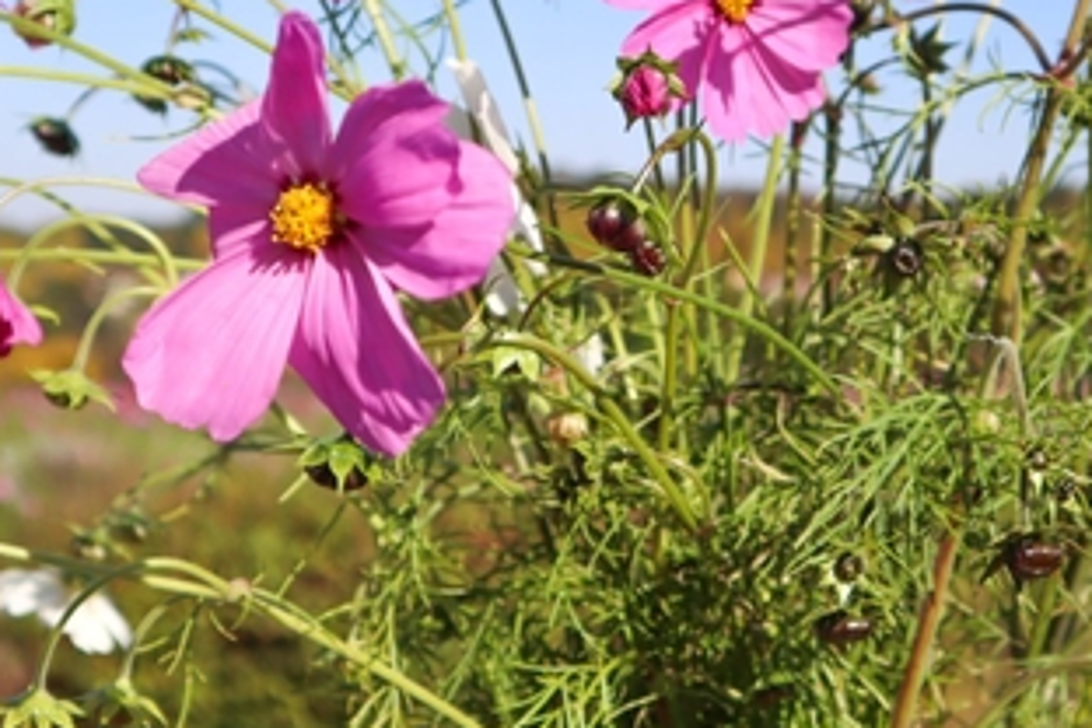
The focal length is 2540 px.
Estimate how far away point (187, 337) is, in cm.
45.5
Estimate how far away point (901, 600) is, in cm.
52.9
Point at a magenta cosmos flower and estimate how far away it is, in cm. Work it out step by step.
Location: (320, 253)
Opposite edges: (211, 435), (421, 82)
Size in pixels = sqrt((421 - 211)**2 + (435 - 82)**2) = 411 px
True size ~ 7.3 cm
Distance from the camera = focal length * true size / size in pixels = 2540 * 7.3 / 411 = 45.1 cm
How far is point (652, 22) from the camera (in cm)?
50.4
